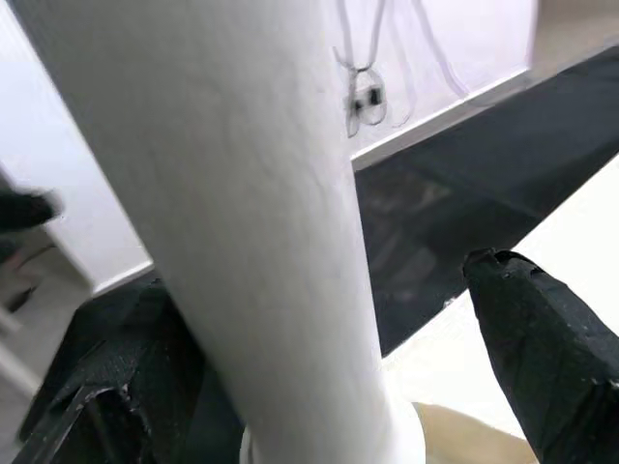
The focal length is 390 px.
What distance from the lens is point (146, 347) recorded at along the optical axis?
6.5 cm

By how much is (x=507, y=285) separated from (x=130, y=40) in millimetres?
84

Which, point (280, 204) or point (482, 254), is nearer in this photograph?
point (280, 204)

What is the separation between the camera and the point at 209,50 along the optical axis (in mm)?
49

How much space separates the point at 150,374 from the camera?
6.4 centimetres

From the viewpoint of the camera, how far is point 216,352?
0.073 m

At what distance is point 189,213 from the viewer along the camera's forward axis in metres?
0.059

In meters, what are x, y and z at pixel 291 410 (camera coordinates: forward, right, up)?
(0.078, -0.004, -0.036)

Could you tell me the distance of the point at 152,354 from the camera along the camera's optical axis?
0.214ft

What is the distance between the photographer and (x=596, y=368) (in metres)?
0.061

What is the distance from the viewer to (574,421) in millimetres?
64

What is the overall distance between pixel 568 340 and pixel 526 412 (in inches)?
0.81

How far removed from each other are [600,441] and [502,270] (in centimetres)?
3.4

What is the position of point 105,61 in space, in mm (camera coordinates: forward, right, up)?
(64, -34, 28)

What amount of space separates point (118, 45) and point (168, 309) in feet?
0.148

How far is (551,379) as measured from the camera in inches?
2.65

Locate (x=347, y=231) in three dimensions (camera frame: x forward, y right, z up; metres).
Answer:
(0.064, 0.006, 0.000)

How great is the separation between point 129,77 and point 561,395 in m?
0.088

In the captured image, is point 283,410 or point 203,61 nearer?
point 203,61

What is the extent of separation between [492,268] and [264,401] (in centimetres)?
5.7
